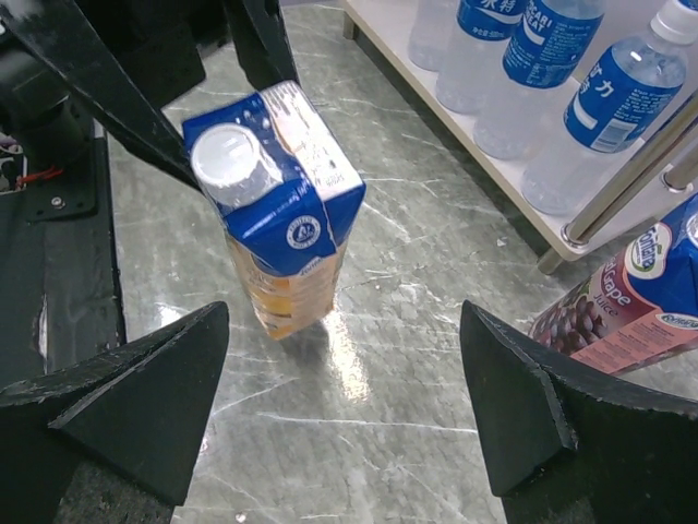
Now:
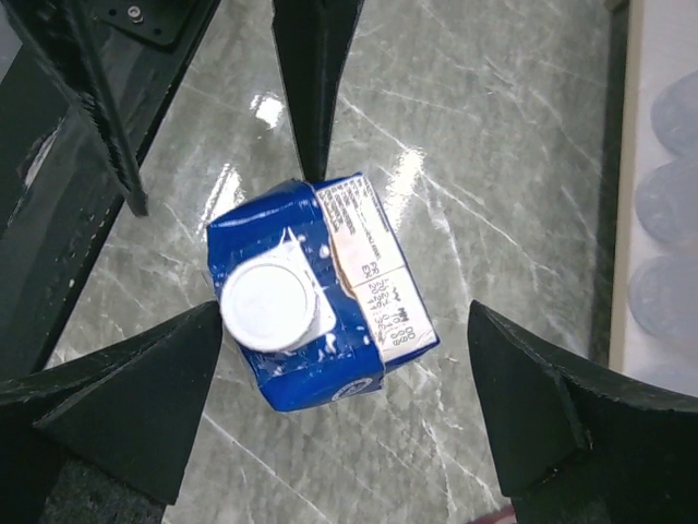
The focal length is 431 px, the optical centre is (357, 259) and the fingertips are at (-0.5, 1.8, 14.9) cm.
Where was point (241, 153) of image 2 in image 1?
[188, 240]
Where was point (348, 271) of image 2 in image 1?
[286, 138]
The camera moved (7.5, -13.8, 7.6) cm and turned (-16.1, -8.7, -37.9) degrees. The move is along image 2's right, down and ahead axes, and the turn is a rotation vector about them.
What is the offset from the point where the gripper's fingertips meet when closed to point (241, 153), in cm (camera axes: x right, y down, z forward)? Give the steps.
Match in image 1: (188, 240)
Lens distortion: small
Corrected for the turn = (188, 240) rotated by (16.1, 8.7, 37.9) degrees = (333, 40)
Disparity in y = 40 − 153 = -113 px
Pixels from centre = 40 − 259 = -219 px
Depth = (focal length × move down − pixels from centre × move ahead) ÷ disparity = (431 × (-13.8) − (-219) × 7.6) ÷ (-113) = (-5947.8 − (-1664.4)) ÷ (-113) = -4283.4 ÷ (-113) = 37.9 cm
Right of the camera = (x − centre x) × depth ÷ focal length = (241 − 357) × 37.9 ÷ 431 = -10.2 cm
Down from the camera = (y − centre y) × depth ÷ focal length = (153 − 259) × 37.9 ÷ 431 = -9.3 cm
From the fingertips = (right, down, depth) − fingertips = (-10.2, -9.3, 37.9) − (-0.5, 1.8, 14.9) = (-9.7, -11.1, 23.0) cm
If I closed now, would that point be between the fingertips? no
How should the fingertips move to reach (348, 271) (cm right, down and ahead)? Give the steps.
Match in image 1: (286, 138)
Lens distortion: small
Corrected for the turn = (286, 138) rotated by (16.1, 8.7, 37.9) degrees = (487, 1)
Disparity in y = 1 − 271 = -270 px
Pixels from centre = 1 − 259 = -258 px
Depth = (focal length × move down − pixels from centre × move ahead) ÷ disparity = (431 × (-13.8) − (-258) × 7.6) ÷ (-270) = (-5947.8 − (-1960.8)) ÷ (-270) = -3987 ÷ (-270) = 14.8 cm
Right of the camera = (x − centre x) × depth ÷ focal length = (348 − 357) × 14.8 ÷ 431 = -0.3 cm
Down from the camera = (y − centre y) × depth ÷ focal length = (271 − 259) × 14.8 ÷ 431 = 0.4 cm
From the fingertips = (right, down, depth) − fingertips = (-0.3, 0.4, 14.8) − (-0.5, 1.8, 14.9) = (0.2, -1.4, -0.1) cm
If I closed now, would that point be between the fingertips? maybe
